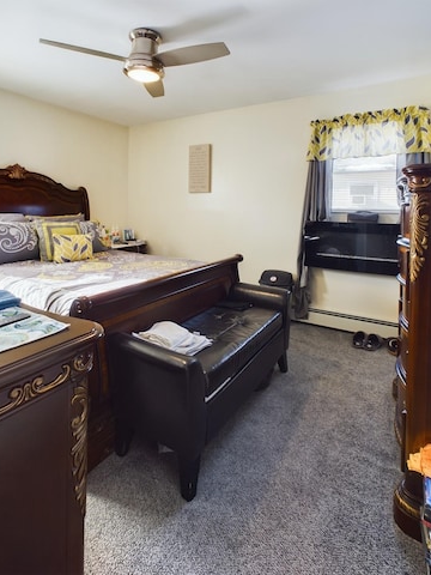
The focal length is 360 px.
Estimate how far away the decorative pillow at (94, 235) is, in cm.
386.1
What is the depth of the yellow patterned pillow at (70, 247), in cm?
329.3
